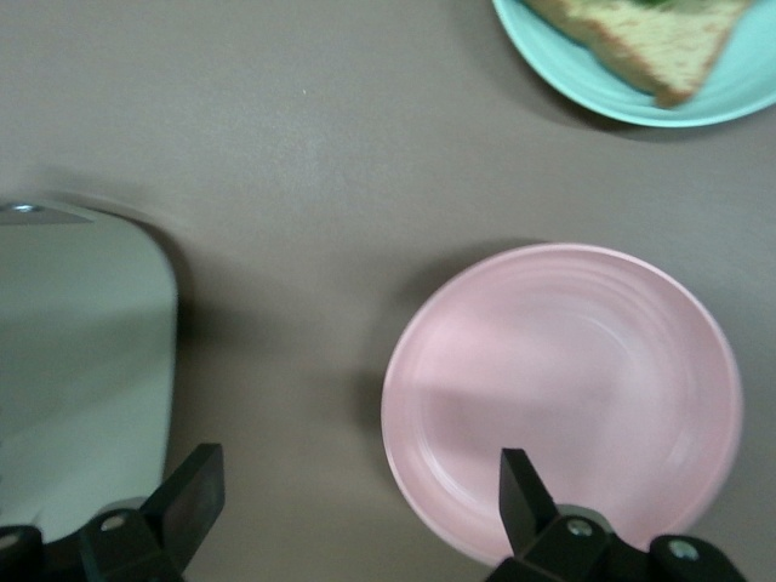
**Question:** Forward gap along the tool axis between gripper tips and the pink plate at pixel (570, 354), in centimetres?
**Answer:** Approximately 12.2cm

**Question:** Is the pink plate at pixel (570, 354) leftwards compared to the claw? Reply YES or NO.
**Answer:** NO

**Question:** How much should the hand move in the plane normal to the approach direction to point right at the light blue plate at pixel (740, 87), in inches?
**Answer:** Right by 7.6in, then up by 6.4in

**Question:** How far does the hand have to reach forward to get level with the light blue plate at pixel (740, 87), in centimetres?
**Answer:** Approximately 9.4cm

